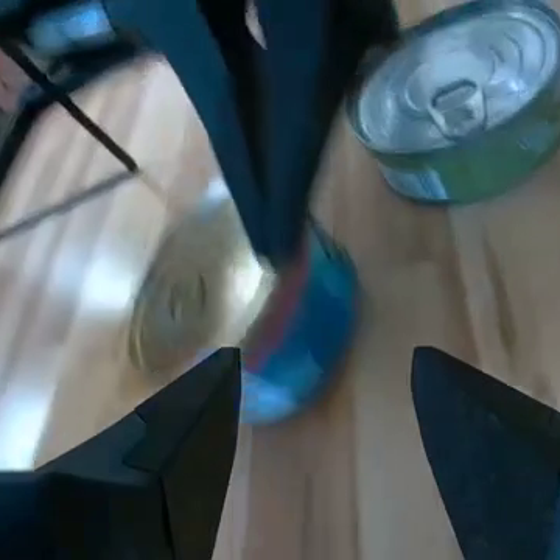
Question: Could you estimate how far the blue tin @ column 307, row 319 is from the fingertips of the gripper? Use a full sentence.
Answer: The straight-line distance between the gripper tips and the blue tin @ column 307, row 319 is 5 centimetres.

